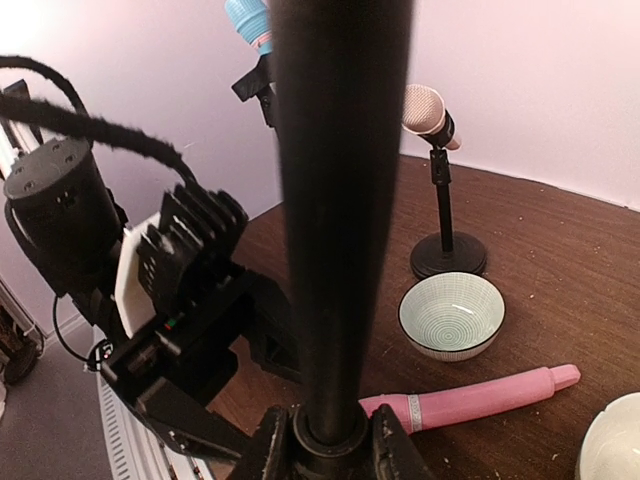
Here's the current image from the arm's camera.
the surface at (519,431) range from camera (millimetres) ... 242
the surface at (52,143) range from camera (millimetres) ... 154
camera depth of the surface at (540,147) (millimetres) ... 554
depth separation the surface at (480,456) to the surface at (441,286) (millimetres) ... 132
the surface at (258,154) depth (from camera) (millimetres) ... 794
